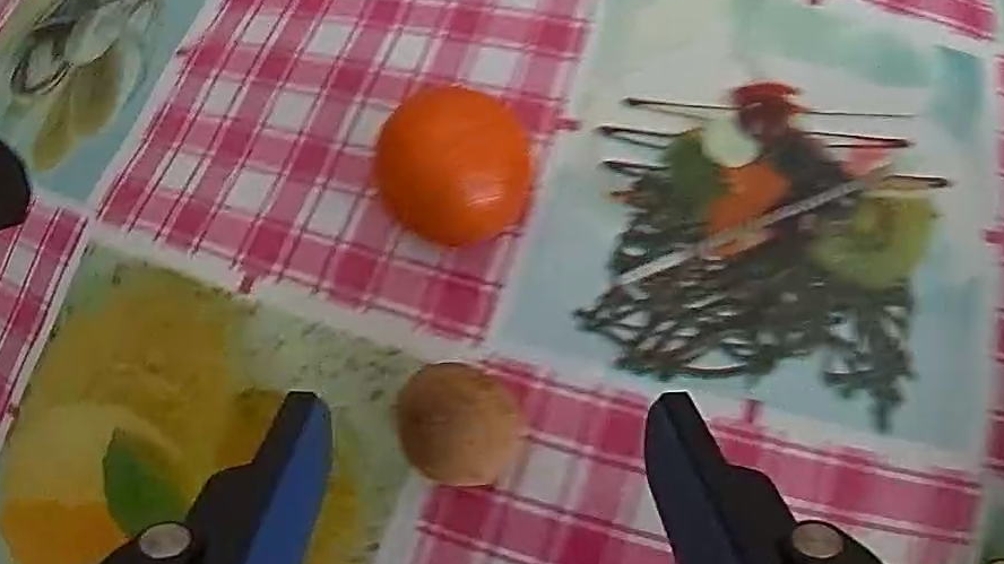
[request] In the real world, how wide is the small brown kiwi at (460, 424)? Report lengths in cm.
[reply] 2.5 centimetres
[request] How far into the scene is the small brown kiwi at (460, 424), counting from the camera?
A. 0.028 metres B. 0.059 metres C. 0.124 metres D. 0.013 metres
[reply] C. 0.124 metres
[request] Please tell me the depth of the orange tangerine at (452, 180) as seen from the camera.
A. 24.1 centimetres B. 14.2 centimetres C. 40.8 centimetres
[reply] B. 14.2 centimetres
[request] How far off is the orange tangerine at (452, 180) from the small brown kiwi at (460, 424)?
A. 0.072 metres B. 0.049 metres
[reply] B. 0.049 metres
